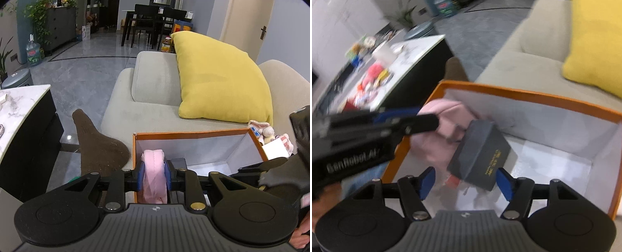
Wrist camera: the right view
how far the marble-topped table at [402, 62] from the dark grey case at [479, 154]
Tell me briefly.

Close to 25.4 in.

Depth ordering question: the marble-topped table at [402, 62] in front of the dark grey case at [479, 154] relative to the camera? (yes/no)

no

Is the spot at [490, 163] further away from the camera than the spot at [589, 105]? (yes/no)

yes

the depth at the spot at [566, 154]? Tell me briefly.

Roughly 7.4 in from the viewpoint.

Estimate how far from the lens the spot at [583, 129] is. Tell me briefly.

About 4.9 in.

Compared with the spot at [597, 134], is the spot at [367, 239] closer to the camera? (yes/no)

yes

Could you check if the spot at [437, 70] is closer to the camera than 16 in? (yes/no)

no

